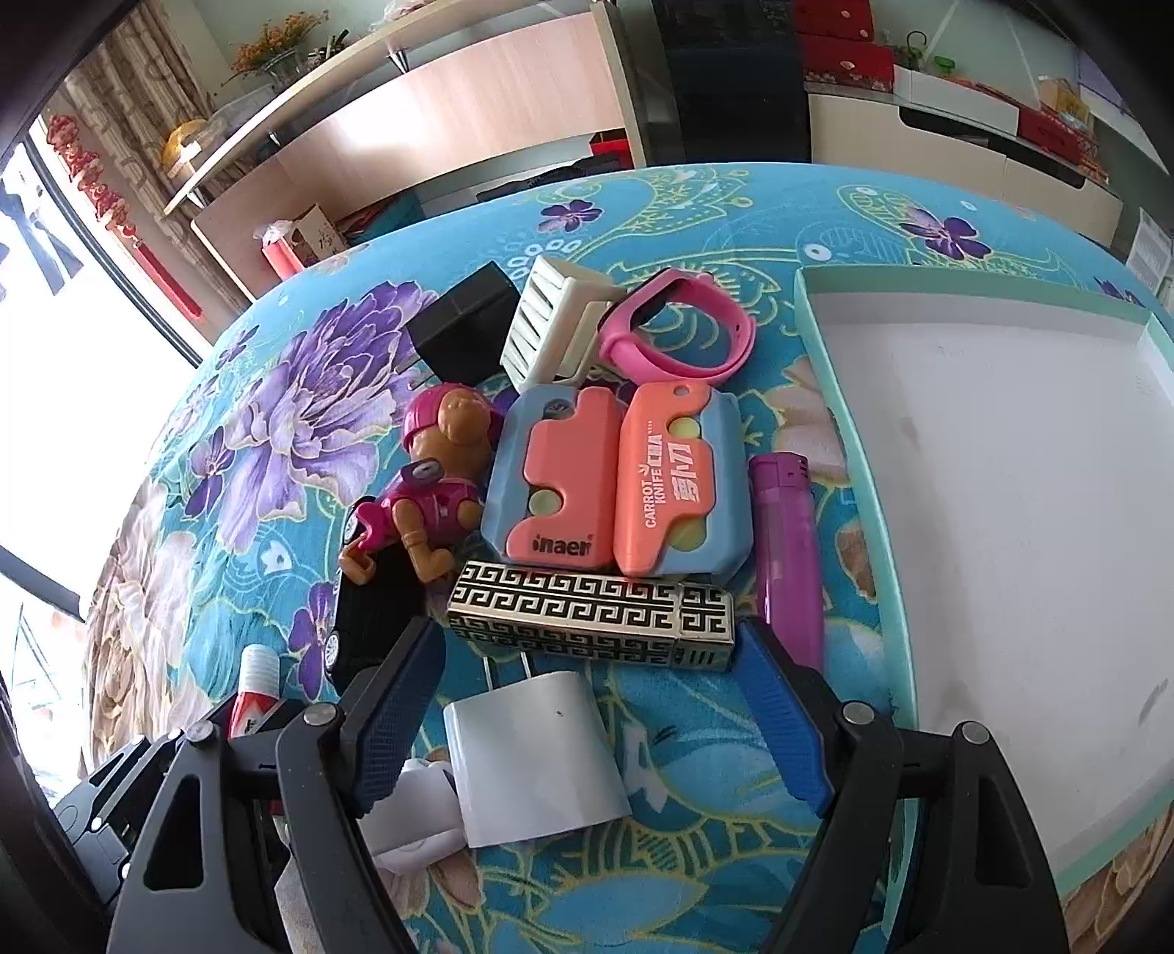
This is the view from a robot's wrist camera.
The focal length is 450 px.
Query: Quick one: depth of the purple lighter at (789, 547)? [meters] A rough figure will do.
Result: roughly 0.12 m
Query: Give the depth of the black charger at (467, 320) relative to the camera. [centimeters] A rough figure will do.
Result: roughly 17 cm
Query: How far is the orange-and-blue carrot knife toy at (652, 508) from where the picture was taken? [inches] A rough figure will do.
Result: roughly 5 in
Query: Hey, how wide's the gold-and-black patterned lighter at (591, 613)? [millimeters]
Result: roughly 23 mm
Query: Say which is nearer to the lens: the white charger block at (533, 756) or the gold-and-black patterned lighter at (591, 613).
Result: the white charger block
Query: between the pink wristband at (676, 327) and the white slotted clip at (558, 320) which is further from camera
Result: the pink wristband
